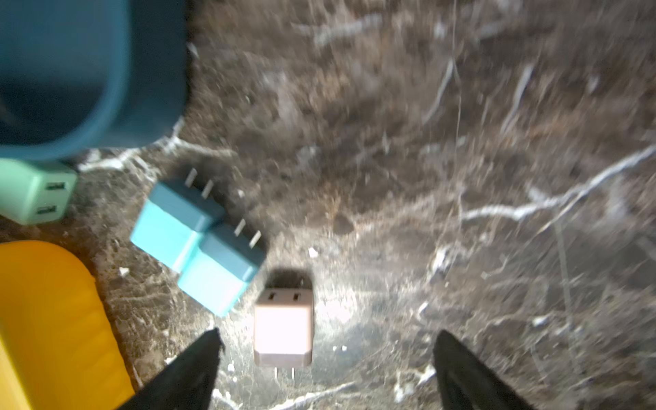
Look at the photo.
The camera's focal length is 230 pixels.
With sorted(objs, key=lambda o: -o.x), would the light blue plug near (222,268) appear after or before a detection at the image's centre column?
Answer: After
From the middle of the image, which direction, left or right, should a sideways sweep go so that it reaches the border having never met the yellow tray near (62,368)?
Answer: Right
